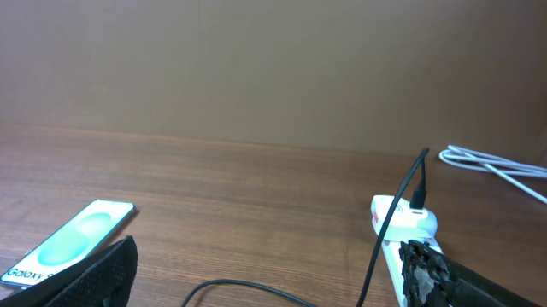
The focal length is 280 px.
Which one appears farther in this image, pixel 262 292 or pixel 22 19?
pixel 22 19

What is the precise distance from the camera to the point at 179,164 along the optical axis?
0.540m

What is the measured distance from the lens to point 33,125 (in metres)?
0.687

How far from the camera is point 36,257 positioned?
0.308 meters

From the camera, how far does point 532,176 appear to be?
1.792ft

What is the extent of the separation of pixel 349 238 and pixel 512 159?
47.9 centimetres

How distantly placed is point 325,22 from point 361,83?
14.0 cm

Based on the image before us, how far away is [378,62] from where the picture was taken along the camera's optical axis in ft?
1.766

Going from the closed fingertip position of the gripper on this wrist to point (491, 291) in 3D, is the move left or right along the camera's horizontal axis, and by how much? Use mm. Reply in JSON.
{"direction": "right", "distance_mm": 49}

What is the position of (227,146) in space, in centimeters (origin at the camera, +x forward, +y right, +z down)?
(62.5, -9.7, -1.4)

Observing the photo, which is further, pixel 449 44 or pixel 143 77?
pixel 143 77

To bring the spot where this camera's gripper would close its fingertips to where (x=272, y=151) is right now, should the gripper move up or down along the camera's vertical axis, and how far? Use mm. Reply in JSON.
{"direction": "up", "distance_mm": 37}

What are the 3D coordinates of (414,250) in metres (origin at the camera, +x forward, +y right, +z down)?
(0.089, 0.047, 0.032)

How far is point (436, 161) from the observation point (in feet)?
1.965

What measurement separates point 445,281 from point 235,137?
59.1 cm

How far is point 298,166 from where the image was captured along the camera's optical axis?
55.1 centimetres

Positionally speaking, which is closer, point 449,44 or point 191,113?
point 449,44

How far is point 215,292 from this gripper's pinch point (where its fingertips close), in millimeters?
231

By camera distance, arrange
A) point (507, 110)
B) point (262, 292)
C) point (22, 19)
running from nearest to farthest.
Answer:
point (262, 292), point (507, 110), point (22, 19)

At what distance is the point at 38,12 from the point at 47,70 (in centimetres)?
12.1

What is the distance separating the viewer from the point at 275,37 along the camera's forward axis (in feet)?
1.775

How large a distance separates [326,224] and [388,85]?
1.072 feet

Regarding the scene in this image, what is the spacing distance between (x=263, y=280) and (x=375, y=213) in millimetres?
185

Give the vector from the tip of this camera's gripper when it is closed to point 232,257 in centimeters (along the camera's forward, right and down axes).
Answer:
(23.8, -4.5, 9.2)

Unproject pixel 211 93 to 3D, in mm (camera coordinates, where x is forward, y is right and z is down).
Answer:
(606, -130, -130)

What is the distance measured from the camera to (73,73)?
0.625m

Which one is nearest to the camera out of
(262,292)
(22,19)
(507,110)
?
(262,292)
